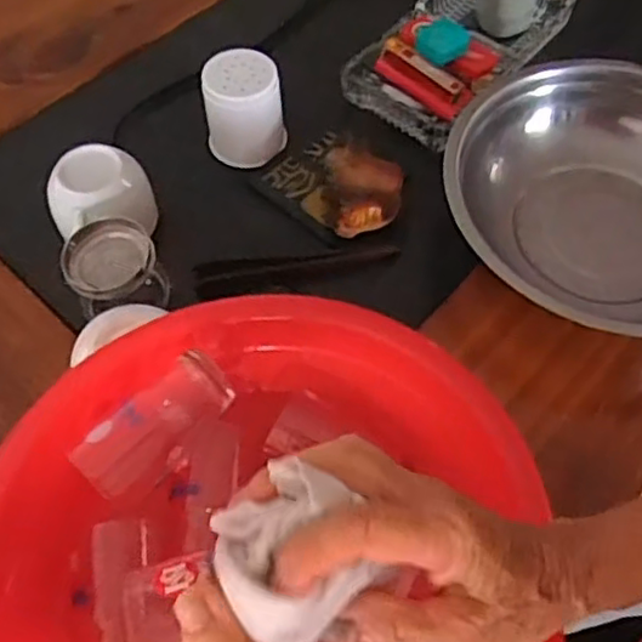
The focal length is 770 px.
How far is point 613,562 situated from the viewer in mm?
325

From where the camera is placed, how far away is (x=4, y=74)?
2.305 feet

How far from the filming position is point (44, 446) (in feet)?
1.49

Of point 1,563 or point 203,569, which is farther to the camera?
point 1,563

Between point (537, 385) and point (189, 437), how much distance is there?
0.834 ft

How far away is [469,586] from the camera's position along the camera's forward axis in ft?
1.01

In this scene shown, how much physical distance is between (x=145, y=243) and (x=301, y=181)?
0.496 feet

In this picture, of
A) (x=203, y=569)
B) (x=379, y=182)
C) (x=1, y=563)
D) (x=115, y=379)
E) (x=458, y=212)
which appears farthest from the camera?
(x=379, y=182)

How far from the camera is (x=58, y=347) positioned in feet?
1.88

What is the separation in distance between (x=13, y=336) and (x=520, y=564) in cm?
41.1

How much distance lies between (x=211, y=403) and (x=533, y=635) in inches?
9.45

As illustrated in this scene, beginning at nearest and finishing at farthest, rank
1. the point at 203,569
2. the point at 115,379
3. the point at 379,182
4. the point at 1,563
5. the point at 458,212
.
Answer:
the point at 203,569, the point at 1,563, the point at 115,379, the point at 458,212, the point at 379,182

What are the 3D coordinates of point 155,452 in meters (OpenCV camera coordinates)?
(-0.097, 0.076, 0.480)

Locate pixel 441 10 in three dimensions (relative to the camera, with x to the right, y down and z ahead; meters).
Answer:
(0.124, -0.320, 0.750)

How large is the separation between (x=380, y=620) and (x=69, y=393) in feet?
0.80

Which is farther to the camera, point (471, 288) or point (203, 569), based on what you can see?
point (471, 288)

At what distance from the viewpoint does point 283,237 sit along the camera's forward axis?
61.6 centimetres

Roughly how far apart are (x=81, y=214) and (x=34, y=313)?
8.5cm

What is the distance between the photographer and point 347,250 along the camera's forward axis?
60.9 cm

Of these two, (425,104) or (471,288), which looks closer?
(471,288)

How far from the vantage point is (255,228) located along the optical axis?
24.39 inches

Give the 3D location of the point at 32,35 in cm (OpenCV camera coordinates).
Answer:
(-27.3, -27.4, 72.3)

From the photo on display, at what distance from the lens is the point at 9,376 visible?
22.17 inches
